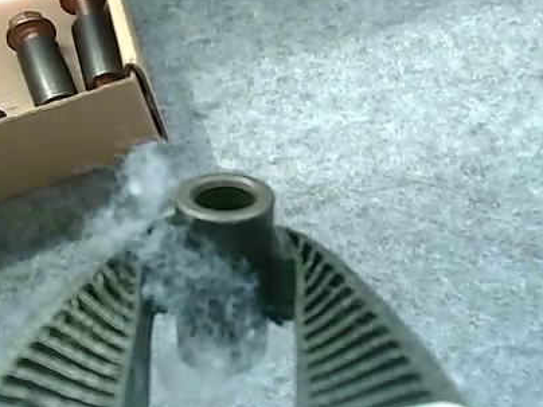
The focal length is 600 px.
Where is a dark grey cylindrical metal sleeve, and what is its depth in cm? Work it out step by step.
Position in the image: (47, 75)
Endpoints: (23, 75), (63, 60)
Apparent size = √((63 − 23)² + (75 − 60)²) = 43 px
Actual size ≈ 1.7 cm
Distance = focal length × actual size ÷ apparent size = 600 × 1.7 ÷ 43 = 23.7 cm
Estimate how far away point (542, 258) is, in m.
0.209
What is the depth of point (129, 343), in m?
0.092
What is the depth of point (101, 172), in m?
0.237
